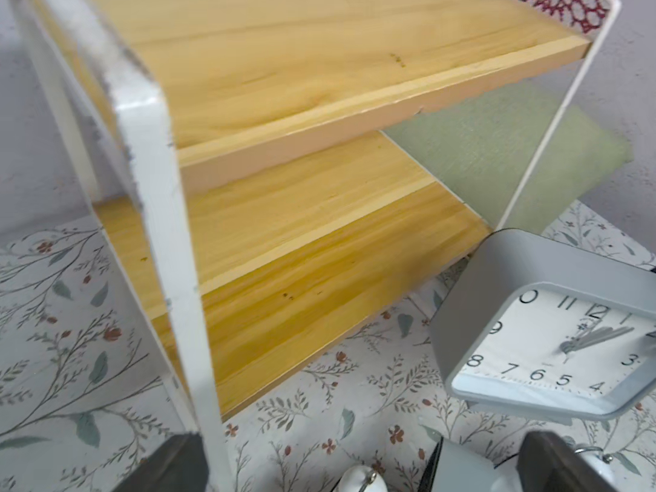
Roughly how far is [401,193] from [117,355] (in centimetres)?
31.6

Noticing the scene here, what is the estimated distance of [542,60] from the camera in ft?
0.72

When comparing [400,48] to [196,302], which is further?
[400,48]

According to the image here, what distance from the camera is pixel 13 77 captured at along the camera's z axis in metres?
0.45

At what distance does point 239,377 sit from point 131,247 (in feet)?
0.41

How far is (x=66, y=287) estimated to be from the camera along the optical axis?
1.566 feet

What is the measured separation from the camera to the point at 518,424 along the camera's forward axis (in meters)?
0.42

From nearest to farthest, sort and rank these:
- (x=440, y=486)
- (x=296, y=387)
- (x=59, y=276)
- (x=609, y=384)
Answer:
(x=609, y=384)
(x=440, y=486)
(x=296, y=387)
(x=59, y=276)

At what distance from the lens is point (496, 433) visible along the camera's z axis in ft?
1.37

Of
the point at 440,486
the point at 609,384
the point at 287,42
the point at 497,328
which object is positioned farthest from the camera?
the point at 440,486

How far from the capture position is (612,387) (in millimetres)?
257

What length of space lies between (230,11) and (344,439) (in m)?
0.35

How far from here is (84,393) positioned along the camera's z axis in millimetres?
410

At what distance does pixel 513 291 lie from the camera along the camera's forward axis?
19.3 centimetres

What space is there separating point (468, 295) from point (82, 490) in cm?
34.4

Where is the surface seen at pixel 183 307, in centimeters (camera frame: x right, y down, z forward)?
(-4.8, 1.9, 14.6)

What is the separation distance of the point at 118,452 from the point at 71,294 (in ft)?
0.58

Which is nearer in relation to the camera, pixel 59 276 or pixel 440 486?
pixel 440 486

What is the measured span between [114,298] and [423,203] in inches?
13.57

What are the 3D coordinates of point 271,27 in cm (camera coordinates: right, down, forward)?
(-2.5, -9.3, 18.2)

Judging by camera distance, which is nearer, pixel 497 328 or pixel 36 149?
pixel 497 328

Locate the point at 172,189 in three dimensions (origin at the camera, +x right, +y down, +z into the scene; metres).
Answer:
(-0.042, -0.015, 0.117)

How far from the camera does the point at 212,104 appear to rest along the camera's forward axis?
0.14 metres
